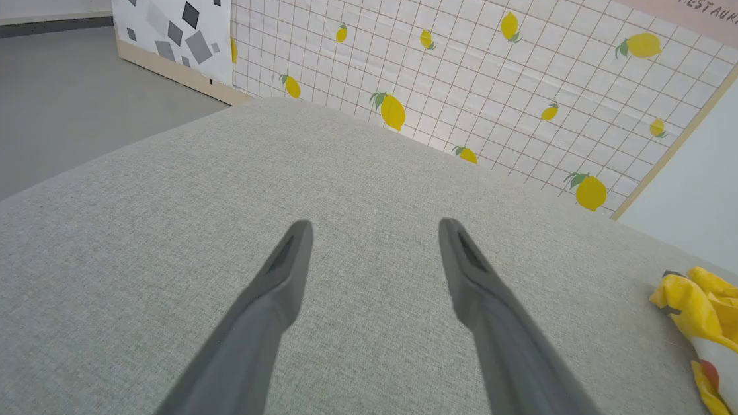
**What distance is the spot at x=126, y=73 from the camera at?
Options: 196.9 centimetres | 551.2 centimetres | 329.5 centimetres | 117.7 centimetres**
117.7 centimetres

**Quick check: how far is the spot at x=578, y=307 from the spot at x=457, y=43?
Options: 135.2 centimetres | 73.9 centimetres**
73.9 centimetres

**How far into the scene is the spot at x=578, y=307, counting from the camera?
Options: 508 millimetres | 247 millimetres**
247 millimetres

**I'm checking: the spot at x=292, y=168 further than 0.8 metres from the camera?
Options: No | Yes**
No

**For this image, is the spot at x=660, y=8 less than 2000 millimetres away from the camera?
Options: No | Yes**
Yes

